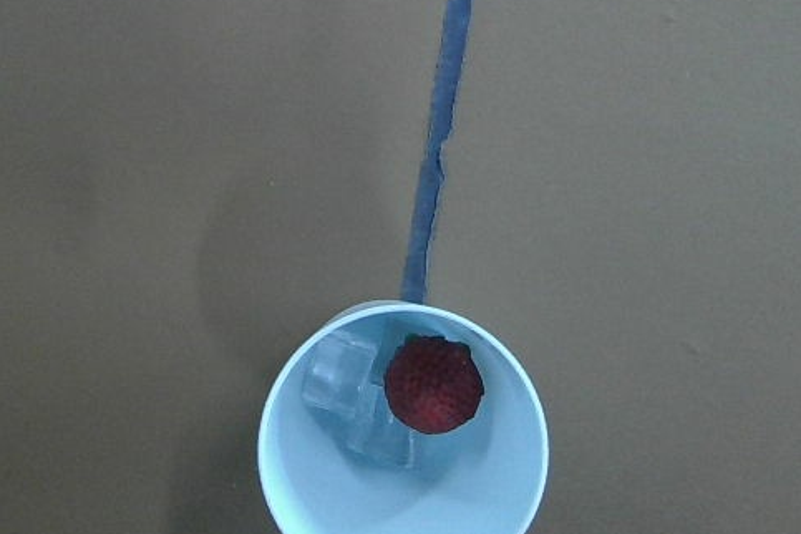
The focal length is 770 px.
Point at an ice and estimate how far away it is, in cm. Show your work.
Position in the image: (347, 364)
Edge pixels: (351, 332), (366, 457)
Apparent size = √((366 - 351)² + (457 - 332)²) = 126 px
Physical size ≈ 4.4 cm
Depth = focal length × physical size / apparent size = 770 × 4.4 / 126 = 26.9 cm
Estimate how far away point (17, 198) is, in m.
0.287
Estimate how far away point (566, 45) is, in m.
0.291
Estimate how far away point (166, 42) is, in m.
0.290
